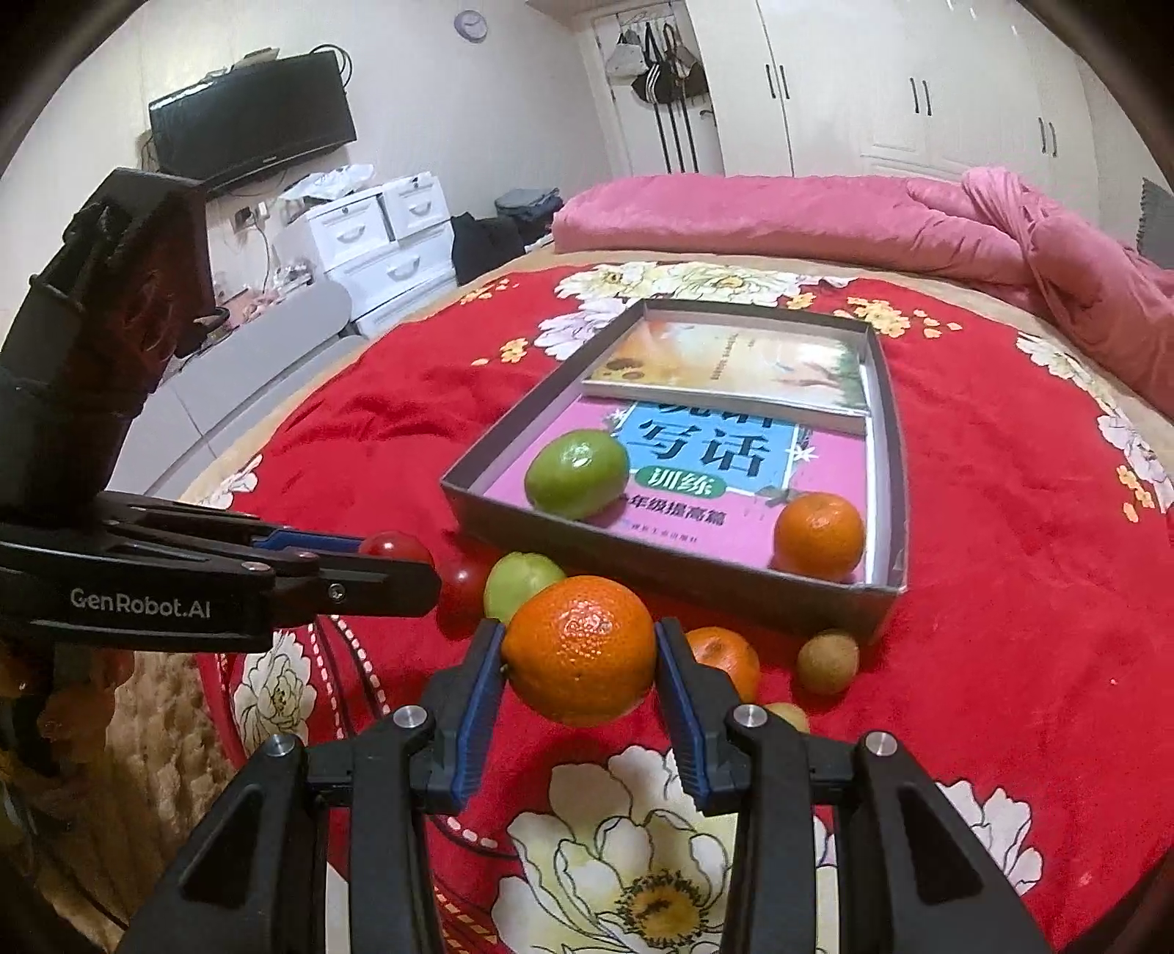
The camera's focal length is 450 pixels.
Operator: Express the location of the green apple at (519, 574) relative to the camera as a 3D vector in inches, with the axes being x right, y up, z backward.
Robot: (-1.0, -1.0, -7.4)
